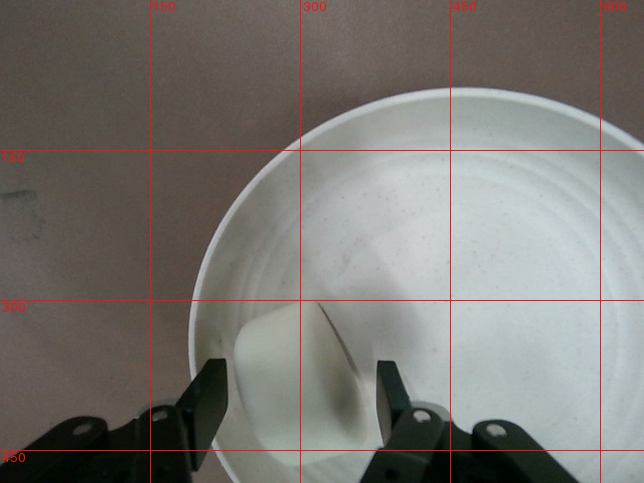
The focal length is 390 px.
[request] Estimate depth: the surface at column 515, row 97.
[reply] 11.9 centimetres.
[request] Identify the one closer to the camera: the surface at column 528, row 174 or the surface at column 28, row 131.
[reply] The surface at column 528, row 174.
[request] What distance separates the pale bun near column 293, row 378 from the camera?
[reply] 13.9 centimetres.
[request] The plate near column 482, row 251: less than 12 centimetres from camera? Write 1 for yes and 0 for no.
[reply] 0
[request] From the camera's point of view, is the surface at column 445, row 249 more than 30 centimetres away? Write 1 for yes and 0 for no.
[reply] 0
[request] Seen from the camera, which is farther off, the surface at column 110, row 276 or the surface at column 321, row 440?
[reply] The surface at column 110, row 276.
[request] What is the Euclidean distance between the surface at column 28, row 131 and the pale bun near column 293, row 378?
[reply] 16.4 centimetres.
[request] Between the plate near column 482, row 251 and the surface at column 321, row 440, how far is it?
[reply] 9.3 centimetres.
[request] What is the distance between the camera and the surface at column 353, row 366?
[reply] 16.7 centimetres.
